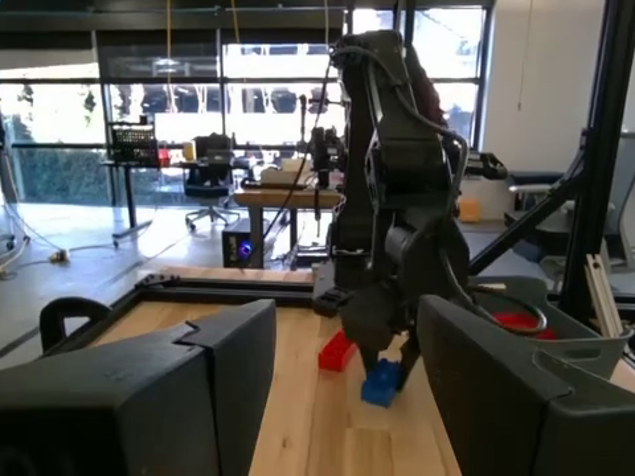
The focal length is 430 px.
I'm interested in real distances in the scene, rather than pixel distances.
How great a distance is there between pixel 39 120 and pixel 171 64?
1.581 meters

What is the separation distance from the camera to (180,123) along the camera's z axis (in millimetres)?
4475

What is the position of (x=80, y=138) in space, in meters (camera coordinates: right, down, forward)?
(-2.558, -1.075, 4.531)

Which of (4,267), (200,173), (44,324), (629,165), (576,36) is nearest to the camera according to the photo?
(44,324)

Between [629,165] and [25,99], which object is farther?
[25,99]

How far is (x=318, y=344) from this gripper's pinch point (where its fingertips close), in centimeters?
50.5

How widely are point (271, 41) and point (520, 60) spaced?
255.4cm

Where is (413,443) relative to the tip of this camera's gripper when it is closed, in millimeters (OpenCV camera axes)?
(84, 176, 298)

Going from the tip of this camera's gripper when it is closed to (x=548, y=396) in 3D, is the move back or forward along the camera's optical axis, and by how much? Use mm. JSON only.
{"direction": "back", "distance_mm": 50}

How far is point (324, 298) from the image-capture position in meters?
0.695

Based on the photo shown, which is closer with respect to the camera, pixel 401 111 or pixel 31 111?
pixel 401 111

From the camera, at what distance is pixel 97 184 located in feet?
15.136

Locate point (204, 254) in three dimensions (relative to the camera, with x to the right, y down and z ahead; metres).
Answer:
(-0.957, 0.140, 3.596)

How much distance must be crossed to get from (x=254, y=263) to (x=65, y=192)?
3.543 meters

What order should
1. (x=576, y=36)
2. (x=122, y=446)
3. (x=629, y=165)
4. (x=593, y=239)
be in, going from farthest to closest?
(x=576, y=36)
(x=629, y=165)
(x=593, y=239)
(x=122, y=446)

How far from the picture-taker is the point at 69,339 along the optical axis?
56.2cm

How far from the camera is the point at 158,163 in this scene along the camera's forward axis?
13.207 feet

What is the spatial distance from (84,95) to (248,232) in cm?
307.8

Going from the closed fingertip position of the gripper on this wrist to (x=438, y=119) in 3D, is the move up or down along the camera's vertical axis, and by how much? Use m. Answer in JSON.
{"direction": "up", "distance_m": 0.147}

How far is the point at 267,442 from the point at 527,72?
4.976 m

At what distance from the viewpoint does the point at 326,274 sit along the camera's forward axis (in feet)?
2.617

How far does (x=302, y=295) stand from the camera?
0.737 m

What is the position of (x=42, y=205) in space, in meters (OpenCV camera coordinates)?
(-3.138, -0.370, 4.786)

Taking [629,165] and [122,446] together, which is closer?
[122,446]

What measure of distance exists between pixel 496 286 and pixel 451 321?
2.020 feet

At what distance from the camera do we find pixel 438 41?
4.555 metres

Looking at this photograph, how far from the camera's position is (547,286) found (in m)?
0.631
